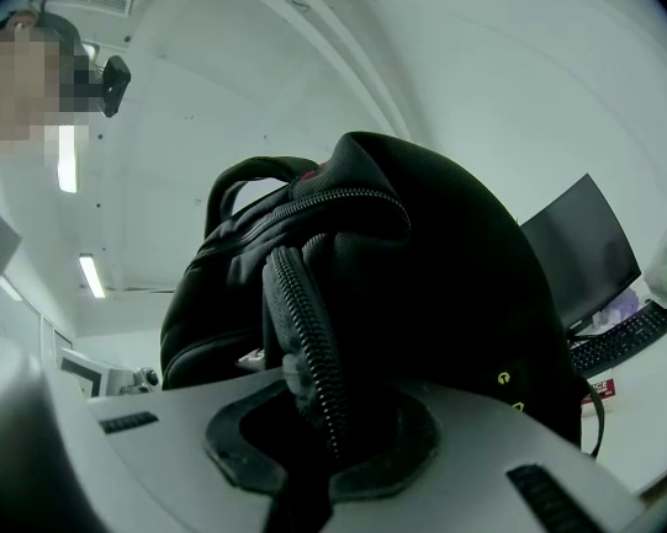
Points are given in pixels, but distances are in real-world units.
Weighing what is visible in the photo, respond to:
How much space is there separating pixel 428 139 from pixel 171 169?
305.3 cm

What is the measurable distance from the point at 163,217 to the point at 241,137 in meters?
1.53

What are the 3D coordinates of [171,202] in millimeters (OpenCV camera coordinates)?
(-2052, -844, 1871)

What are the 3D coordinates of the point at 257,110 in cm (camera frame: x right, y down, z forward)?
(-74.8, -156.6, 147.0)

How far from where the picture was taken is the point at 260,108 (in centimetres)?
147.3

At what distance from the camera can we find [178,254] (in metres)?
2.61

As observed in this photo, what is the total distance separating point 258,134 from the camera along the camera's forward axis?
1709mm

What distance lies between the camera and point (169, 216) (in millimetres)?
2003

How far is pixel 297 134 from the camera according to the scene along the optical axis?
6.284ft

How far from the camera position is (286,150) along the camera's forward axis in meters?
2.05

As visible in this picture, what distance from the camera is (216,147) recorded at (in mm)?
1612

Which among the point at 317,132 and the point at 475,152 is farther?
the point at 317,132

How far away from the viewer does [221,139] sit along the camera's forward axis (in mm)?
1570

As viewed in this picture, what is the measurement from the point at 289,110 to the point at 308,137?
0.43 meters

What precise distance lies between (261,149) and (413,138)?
75.79 inches

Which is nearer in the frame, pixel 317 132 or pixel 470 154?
pixel 470 154
